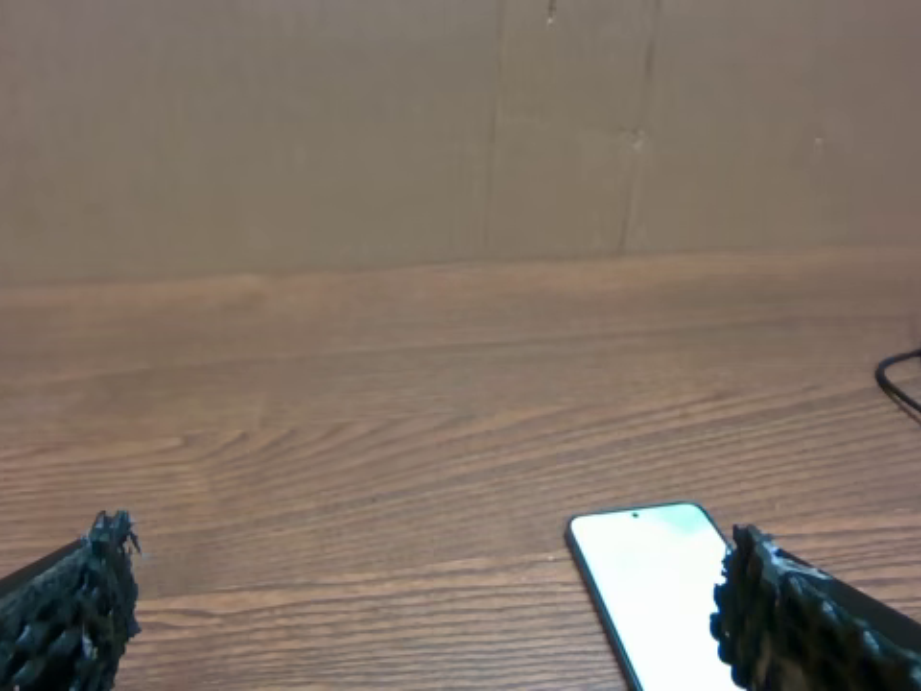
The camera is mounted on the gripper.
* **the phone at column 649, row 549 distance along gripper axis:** 0.161 m
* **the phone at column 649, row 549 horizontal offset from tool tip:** right 0.106 m
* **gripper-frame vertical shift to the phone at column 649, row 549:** down 0.154 m
